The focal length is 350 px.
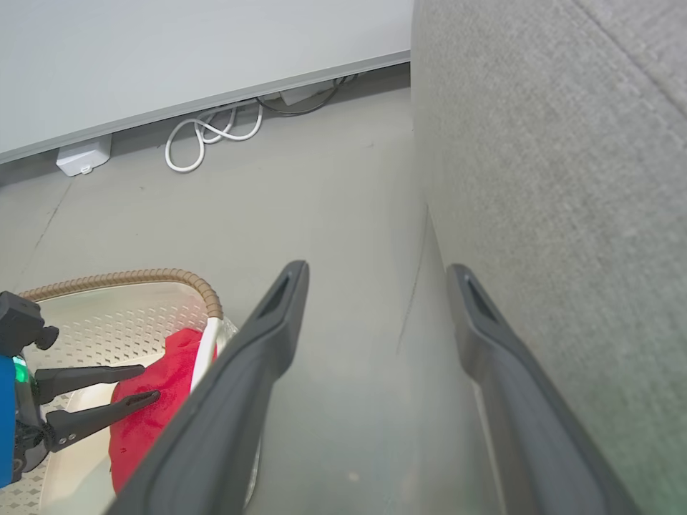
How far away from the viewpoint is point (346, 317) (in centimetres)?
43.2

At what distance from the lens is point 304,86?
67.2 cm

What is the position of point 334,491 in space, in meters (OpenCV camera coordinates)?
(-0.009, 0.227, 0.337)

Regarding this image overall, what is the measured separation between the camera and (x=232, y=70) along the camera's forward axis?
60.2 centimetres

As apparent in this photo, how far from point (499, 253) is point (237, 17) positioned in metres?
0.579

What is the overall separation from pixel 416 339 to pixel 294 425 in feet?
0.528

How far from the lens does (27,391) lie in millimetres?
261

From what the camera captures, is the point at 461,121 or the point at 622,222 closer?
the point at 622,222

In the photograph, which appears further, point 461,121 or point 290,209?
point 290,209

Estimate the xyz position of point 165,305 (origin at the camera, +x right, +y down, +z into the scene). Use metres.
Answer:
(-0.177, 0.048, 0.368)

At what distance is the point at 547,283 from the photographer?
0.352 feet

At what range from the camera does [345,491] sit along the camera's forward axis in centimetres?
33.5

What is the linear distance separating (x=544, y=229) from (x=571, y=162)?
23 mm

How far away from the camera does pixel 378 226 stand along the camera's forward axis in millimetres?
497

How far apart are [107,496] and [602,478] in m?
0.485

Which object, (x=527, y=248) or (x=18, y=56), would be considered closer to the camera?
(x=527, y=248)

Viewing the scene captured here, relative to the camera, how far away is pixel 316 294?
0.461 metres
